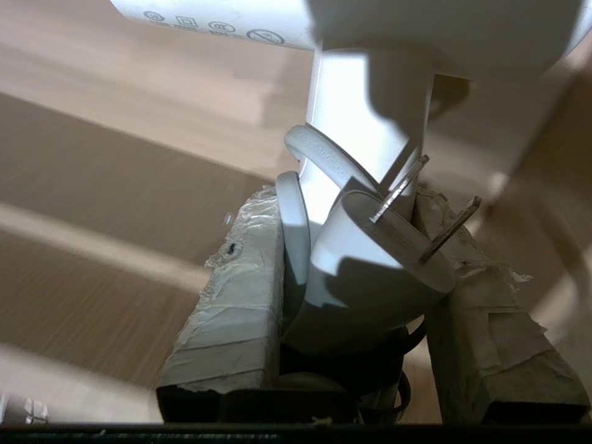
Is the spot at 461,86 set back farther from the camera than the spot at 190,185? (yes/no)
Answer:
no
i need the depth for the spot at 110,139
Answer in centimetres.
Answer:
approximately 33.2 centimeters
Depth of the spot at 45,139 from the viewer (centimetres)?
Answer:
approximately 31.9 centimeters
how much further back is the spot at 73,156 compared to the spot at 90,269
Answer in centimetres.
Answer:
approximately 5.9 centimeters
